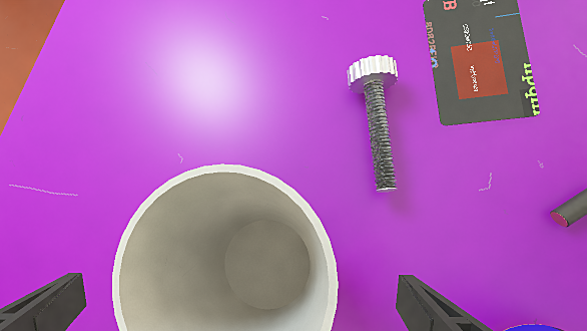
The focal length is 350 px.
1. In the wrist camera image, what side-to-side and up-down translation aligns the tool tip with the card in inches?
Right by 5.4 inches; up by 3.1 inches.
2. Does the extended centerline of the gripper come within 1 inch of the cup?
No.
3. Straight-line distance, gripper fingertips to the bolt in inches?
5.9 inches.
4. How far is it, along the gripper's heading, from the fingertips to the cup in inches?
3.9 inches.
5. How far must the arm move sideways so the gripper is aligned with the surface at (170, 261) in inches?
Left by 1.5 inches.
